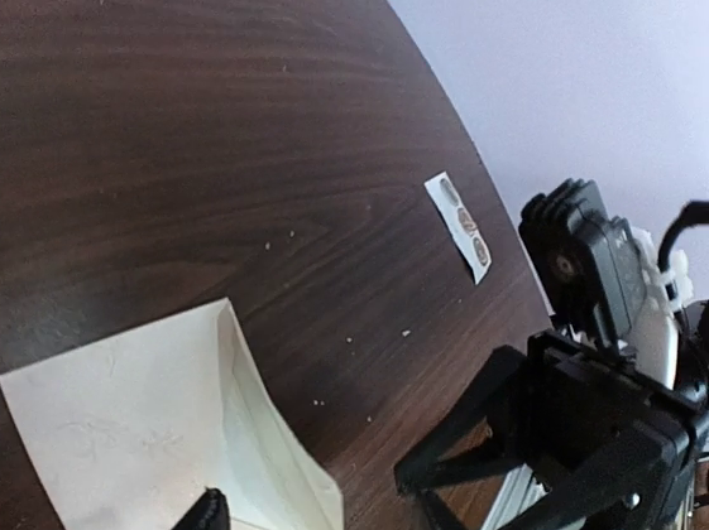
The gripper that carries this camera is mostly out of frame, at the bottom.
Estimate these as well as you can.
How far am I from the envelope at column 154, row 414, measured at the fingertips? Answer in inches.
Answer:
3.8
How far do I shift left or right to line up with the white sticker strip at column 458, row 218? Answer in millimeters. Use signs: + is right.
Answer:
+142
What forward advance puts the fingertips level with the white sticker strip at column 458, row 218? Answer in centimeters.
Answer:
35.0
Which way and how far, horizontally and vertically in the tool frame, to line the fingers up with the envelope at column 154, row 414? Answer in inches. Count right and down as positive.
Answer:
(-2.7, +1.1)
